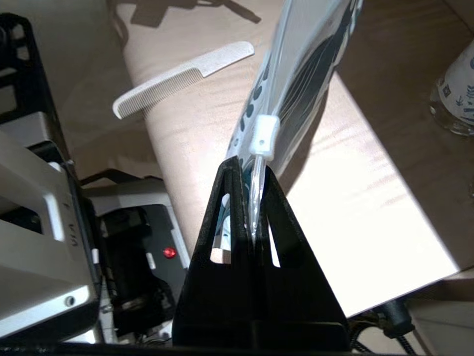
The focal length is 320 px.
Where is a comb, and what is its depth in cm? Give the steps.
Location: (159, 88)
Edge pixels: (113, 111), (248, 43)
Size in pixels = √((248 − 113)² + (111 − 43)²) = 151 px
Actual size ≈ 16.5 cm
Distance = focal length × actual size / size in pixels = 320 × 16.5 / 151 = 35.0 cm
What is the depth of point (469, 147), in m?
0.290
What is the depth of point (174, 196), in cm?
31.5
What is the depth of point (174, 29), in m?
0.369
